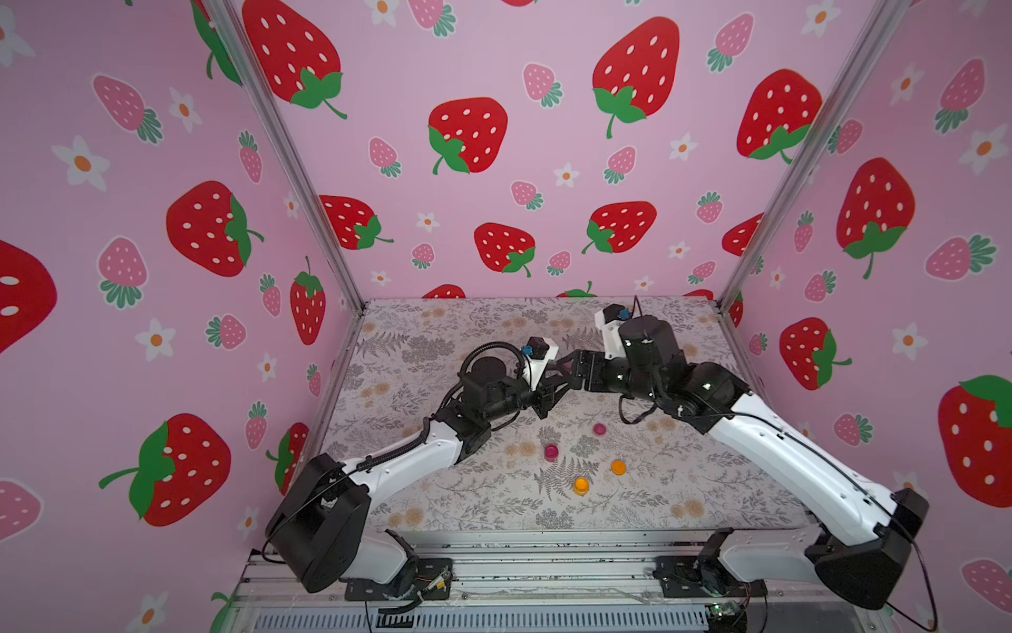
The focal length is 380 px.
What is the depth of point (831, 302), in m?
0.851
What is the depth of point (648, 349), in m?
0.520
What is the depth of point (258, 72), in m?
0.761
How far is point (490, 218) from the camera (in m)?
1.049
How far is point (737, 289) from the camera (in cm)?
120.3
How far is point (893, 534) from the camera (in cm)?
38.6
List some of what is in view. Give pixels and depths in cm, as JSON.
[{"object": "orange paint jar", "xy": [582, 485], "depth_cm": 85.8}, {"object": "aluminium base rail frame", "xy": [643, 582], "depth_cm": 75.6}]
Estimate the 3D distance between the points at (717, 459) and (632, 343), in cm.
57.2
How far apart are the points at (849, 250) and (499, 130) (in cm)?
79.6
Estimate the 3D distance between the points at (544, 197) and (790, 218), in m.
0.631
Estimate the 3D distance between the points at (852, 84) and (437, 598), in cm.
129.5
